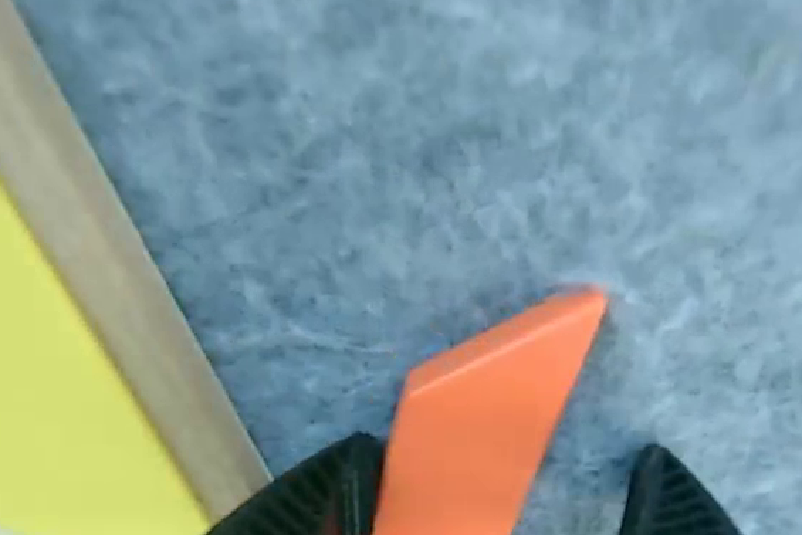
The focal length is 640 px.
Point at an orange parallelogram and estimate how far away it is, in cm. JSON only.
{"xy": [491, 426], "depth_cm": 10.3}
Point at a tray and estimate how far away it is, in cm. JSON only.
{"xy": [122, 277], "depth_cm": 9.4}
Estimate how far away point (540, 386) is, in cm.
10.0
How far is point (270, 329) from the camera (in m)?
0.107
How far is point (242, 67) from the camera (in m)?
0.089
